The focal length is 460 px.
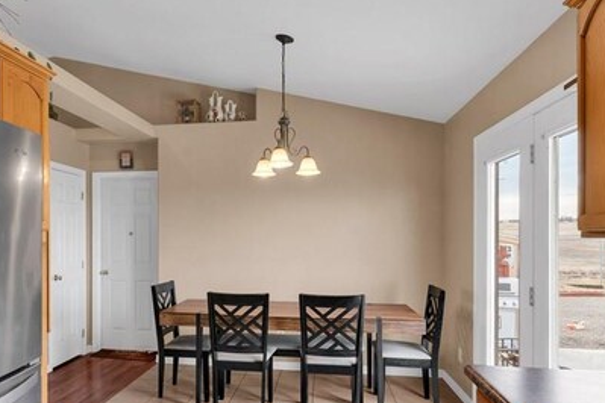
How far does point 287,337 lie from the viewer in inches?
154

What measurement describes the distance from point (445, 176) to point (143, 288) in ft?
10.9

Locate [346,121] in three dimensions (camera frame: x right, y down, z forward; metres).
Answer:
(0.40, -0.76, 4.66)

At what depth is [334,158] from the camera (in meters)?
4.64

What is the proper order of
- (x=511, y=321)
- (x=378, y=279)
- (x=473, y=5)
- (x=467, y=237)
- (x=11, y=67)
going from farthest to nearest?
(x=378, y=279) → (x=467, y=237) → (x=511, y=321) → (x=473, y=5) → (x=11, y=67)

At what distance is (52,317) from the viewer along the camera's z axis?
13.7 ft

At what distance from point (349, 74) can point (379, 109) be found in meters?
0.88

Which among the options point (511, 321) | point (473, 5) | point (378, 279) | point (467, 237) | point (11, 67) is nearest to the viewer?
point (11, 67)

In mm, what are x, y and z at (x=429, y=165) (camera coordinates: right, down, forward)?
(1164, -319, 4625)

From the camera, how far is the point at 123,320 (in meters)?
4.90

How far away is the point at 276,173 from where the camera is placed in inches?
182

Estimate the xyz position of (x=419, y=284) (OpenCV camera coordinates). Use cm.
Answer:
(108, 79, 453)

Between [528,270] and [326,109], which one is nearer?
[528,270]

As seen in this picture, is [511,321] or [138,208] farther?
[138,208]

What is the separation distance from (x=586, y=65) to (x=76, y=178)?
4.51 m

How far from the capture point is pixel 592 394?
1.40 m

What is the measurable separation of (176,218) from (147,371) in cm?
155

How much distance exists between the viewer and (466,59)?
124 inches

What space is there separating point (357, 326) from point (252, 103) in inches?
103

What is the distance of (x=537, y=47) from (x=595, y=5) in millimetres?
1179

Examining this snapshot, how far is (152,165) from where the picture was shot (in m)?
4.98

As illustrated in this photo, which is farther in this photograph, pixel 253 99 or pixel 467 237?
pixel 253 99

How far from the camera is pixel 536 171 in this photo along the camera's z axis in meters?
2.76
